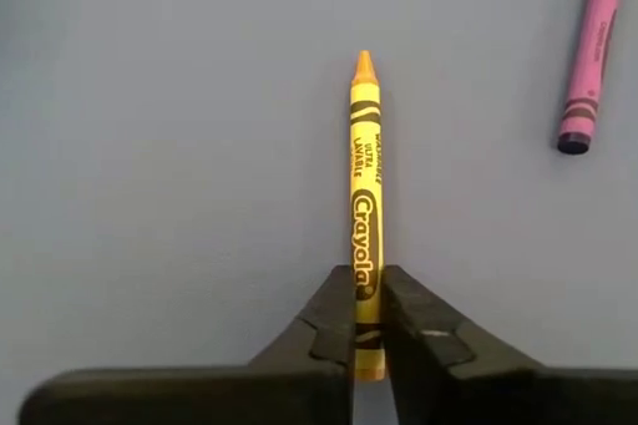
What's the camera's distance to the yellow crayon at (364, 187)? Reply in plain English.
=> Approximately 4.2 in.
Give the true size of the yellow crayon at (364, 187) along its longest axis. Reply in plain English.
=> Around 3.6 in long.
